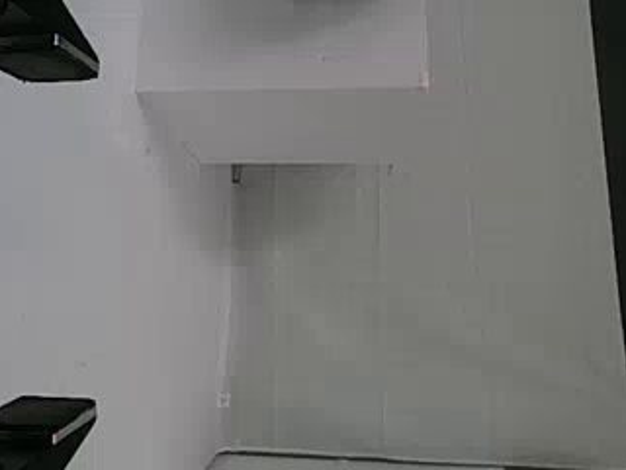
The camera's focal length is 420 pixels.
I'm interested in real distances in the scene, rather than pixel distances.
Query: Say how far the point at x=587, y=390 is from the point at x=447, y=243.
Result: around 475mm
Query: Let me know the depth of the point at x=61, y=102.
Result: around 420mm
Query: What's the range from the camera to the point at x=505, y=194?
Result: around 1107mm
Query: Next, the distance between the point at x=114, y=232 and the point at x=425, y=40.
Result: around 477mm
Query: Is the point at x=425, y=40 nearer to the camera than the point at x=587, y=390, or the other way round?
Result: the point at x=425, y=40
